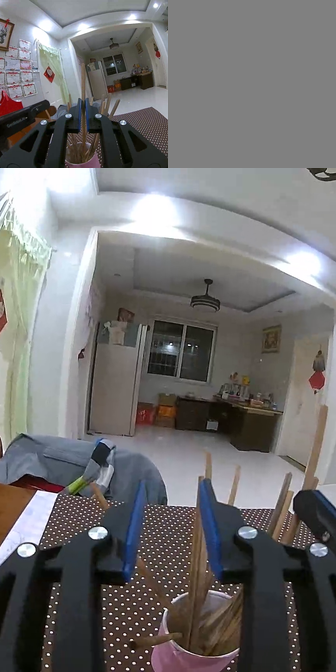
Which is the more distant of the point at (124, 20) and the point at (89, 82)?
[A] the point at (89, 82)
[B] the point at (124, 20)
A
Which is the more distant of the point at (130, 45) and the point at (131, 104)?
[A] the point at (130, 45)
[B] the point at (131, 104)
A
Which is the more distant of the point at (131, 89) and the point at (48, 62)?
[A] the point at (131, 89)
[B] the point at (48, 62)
A
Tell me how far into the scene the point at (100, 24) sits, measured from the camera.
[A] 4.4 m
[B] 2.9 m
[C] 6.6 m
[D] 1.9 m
D
